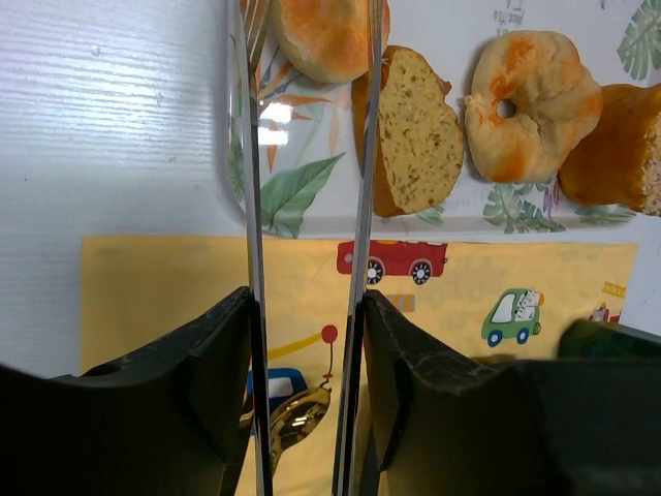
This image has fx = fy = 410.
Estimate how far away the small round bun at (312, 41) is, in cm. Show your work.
True size: about 4.7 cm
Edge pixels: (278, 41), (367, 41)
Size in pixels = 367 - 278 = 89 px
Distance = focal length * true size / size in pixels = 410 * 4.7 / 89 = 21.7 cm
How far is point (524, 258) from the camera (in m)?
0.378
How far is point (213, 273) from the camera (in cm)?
24.4
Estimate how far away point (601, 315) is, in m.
0.469
